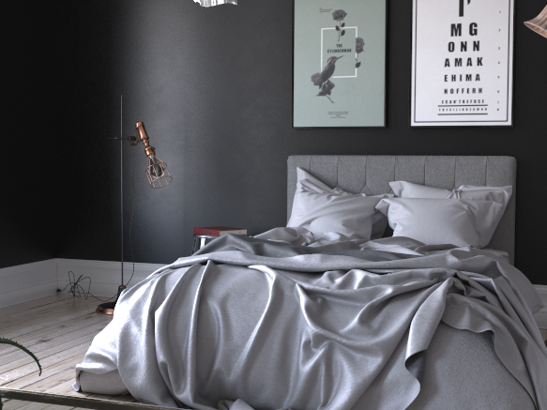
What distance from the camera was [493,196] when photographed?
6175mm

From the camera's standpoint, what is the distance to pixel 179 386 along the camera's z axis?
4022mm

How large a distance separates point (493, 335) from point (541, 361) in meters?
0.30

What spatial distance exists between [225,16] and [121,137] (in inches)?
54.0

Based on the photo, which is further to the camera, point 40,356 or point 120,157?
point 120,157

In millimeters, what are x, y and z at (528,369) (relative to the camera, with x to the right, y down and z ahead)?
(1148, 739, 3768)

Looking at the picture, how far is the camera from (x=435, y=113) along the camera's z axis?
21.2ft

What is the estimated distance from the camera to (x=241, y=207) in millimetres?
7112

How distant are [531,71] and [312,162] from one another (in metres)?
1.80

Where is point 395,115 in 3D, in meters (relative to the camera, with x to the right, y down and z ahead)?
(0.97, -0.71, 6.63)

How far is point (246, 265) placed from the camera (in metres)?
4.52

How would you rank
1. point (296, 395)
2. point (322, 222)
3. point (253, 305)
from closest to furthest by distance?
point (296, 395) → point (253, 305) → point (322, 222)

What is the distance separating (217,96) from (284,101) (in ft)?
2.02

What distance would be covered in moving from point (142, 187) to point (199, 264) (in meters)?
2.95

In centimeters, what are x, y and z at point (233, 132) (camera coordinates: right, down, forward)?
(-35, -62, 710)

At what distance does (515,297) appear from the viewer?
13.6 ft

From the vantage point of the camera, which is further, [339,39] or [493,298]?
[339,39]

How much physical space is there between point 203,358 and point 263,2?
3.76 m

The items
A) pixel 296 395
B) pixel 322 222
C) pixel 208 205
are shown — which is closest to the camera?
pixel 296 395

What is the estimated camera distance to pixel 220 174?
7.16 metres

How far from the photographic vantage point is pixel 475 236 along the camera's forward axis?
584 centimetres

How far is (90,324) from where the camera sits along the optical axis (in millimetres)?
6320

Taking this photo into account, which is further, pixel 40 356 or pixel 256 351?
pixel 40 356
